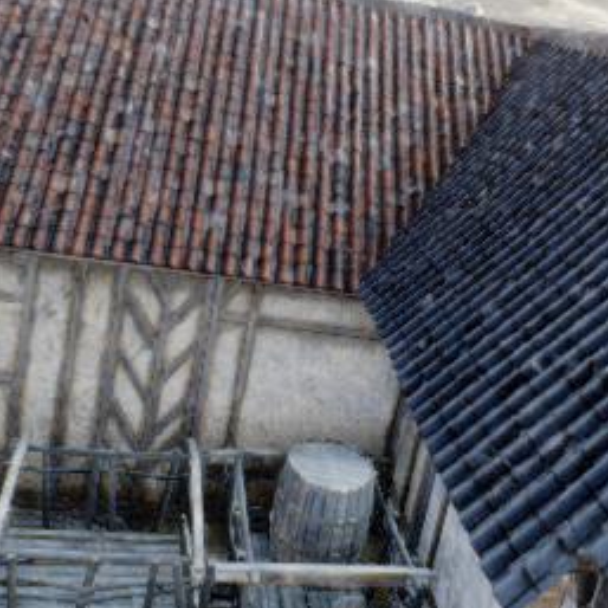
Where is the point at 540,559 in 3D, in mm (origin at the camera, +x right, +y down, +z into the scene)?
(1199, 1241, 4078)

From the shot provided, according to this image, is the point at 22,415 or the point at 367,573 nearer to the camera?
the point at 367,573

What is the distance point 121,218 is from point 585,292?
14.9 ft

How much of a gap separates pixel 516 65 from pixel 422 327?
15.9 feet

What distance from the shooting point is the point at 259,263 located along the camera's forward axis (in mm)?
7860

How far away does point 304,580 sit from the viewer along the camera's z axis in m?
6.98

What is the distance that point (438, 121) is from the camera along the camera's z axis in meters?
9.09

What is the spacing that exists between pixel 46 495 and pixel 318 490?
8.99 ft

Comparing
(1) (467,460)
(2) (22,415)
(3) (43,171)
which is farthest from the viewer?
(2) (22,415)

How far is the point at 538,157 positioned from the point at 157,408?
4748mm

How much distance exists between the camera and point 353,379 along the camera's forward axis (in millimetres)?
8556

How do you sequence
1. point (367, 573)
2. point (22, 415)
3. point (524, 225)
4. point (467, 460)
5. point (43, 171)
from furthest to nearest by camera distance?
point (22, 415), point (43, 171), point (367, 573), point (524, 225), point (467, 460)

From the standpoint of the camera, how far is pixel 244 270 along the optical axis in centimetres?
775

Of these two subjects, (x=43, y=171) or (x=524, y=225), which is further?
(x=43, y=171)

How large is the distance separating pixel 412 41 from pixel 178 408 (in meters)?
5.39

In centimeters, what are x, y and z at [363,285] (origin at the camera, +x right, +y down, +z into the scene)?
(62, -25, 788)

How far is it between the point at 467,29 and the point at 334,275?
434cm

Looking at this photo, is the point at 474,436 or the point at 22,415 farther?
the point at 22,415

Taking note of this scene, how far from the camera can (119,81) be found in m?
8.31

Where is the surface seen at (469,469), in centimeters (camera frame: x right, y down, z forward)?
(104, 98, 493)

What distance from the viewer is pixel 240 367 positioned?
8.31 m

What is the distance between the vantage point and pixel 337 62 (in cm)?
914

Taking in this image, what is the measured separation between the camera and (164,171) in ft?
26.3
